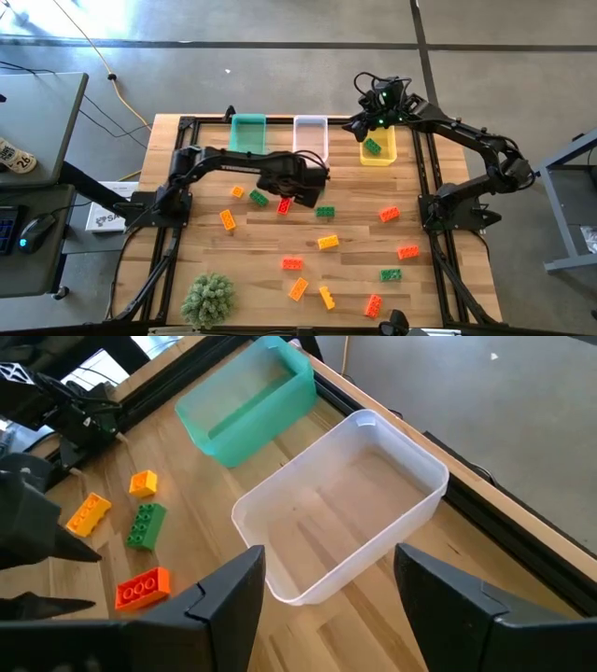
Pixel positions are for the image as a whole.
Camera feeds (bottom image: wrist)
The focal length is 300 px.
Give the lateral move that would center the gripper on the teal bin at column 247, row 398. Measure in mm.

Looks like 105 millimetres to the left.

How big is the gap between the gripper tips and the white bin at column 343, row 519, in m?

It measures 0.235 metres.

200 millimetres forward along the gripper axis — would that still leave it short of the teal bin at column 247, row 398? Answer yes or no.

Yes

